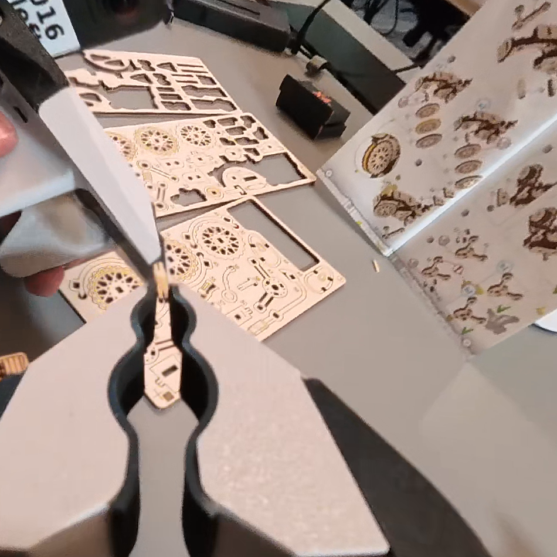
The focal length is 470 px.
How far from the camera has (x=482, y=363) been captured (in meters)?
0.33

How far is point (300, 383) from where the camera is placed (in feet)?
0.32

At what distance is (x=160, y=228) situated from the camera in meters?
0.29

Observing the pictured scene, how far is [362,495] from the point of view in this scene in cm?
7.3

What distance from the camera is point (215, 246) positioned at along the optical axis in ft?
0.97

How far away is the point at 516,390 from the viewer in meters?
0.33

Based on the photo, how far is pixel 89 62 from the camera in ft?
1.24

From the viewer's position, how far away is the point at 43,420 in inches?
2.90

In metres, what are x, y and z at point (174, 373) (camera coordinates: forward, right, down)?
(0.219, -0.052, 0.047)

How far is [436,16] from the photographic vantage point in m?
2.03
